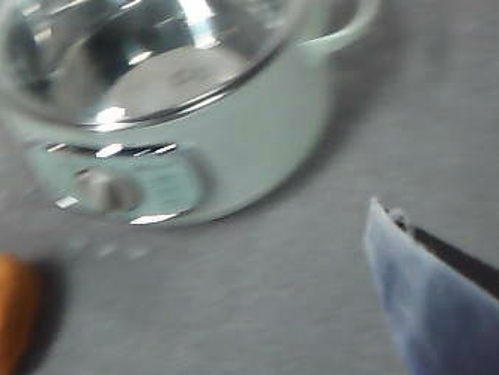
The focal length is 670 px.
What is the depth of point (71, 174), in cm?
41.8
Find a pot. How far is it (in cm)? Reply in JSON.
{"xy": [156, 49], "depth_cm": 57.9}
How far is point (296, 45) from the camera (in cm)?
40.0
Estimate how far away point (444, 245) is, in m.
0.12
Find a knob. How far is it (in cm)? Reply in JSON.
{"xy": [108, 191], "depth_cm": 41.2}
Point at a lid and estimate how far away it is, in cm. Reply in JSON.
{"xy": [89, 39], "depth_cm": 55.8}
